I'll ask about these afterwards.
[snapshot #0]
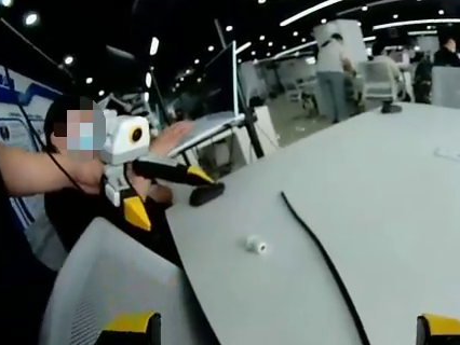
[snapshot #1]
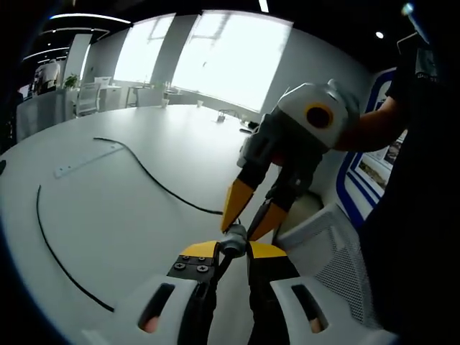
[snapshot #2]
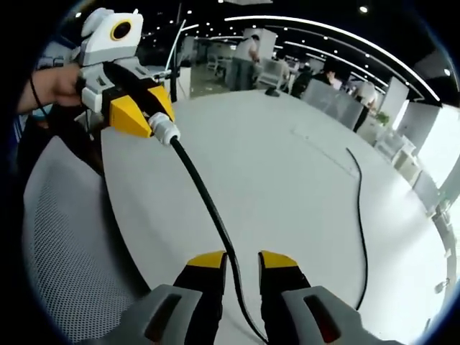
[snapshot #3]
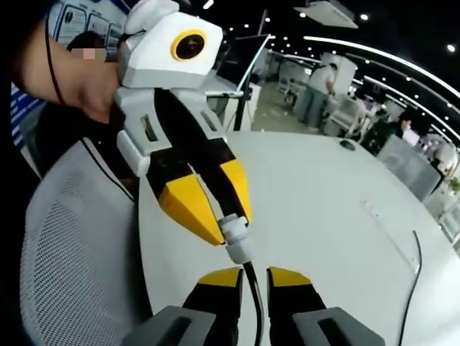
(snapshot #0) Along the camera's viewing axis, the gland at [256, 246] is 13.2 inches out.
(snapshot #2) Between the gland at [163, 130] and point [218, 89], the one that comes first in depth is the gland at [163, 130].
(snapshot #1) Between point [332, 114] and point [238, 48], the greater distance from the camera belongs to point [238, 48].
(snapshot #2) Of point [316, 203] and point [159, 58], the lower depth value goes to point [316, 203].
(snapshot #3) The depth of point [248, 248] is 4.0 inches.
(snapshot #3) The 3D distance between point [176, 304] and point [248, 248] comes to 6.9 inches.
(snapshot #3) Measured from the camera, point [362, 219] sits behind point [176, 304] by 7.0 inches.
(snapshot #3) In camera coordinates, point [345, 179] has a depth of 20.0 inches.
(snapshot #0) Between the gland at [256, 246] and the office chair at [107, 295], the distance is 9.1 inches.
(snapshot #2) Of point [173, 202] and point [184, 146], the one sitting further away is point [184, 146].
